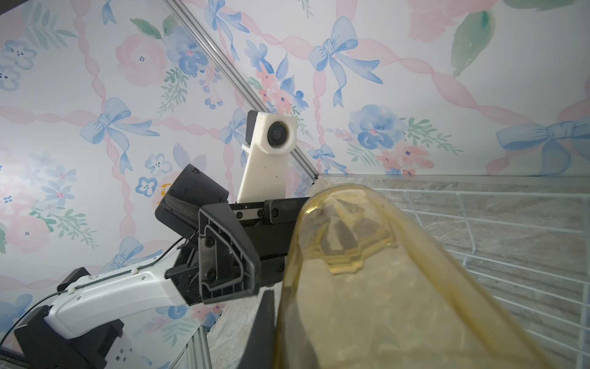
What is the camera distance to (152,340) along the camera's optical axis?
0.71m

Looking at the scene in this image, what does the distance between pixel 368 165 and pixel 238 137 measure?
48.5cm

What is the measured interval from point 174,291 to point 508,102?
0.57 meters

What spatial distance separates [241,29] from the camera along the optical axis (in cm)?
61.4

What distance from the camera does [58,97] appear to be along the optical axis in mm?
564

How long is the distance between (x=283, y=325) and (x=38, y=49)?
0.88 meters

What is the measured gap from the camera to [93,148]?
1.975ft

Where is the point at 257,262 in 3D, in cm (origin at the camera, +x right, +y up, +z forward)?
(-1.0, -3.4, 9.8)

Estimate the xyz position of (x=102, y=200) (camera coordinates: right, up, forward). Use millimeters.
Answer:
(-529, -46, 618)

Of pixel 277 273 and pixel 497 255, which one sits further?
pixel 497 255

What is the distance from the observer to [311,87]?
59.6cm

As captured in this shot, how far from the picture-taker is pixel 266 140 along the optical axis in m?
0.18

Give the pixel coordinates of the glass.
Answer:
[367, 287]

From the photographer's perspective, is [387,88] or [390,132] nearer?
[387,88]

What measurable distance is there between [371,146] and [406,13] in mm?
315

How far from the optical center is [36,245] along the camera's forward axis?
0.56 m

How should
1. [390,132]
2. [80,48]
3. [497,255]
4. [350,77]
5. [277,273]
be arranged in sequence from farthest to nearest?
[80,48] → [390,132] → [350,77] → [497,255] → [277,273]

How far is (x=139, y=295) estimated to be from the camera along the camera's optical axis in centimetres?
27.2
